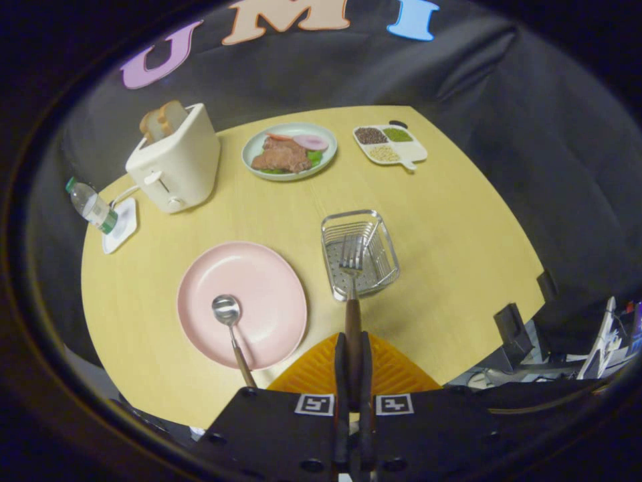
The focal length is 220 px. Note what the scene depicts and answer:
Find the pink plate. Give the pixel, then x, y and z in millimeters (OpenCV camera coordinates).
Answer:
(259, 281), at (-95, 69, 319)

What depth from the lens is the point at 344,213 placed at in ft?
0.871

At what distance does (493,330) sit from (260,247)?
17.32 inches

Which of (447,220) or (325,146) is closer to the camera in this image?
(447,220)

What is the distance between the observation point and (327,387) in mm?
76

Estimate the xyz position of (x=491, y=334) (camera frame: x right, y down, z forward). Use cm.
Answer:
(30.3, 19.6, 27.2)

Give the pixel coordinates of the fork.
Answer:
(351, 281)

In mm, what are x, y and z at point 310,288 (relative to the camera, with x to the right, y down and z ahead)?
(-17, 82, 325)

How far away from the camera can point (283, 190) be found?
1.349 ft

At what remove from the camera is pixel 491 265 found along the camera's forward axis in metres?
0.341

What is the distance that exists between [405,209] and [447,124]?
738 millimetres

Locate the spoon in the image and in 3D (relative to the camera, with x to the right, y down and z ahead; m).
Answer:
(229,318), at (-0.140, 0.126, 0.285)

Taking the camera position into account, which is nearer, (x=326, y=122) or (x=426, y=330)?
(x=426, y=330)

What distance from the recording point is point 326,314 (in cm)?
30.6

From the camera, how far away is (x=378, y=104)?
2.097 ft

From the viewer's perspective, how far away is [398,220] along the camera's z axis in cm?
38.7

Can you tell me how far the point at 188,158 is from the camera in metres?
0.292

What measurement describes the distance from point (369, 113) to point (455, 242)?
1.745 feet

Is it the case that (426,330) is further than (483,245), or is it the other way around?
(483,245)

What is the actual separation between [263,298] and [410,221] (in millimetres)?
299

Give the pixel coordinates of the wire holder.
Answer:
(386,258)
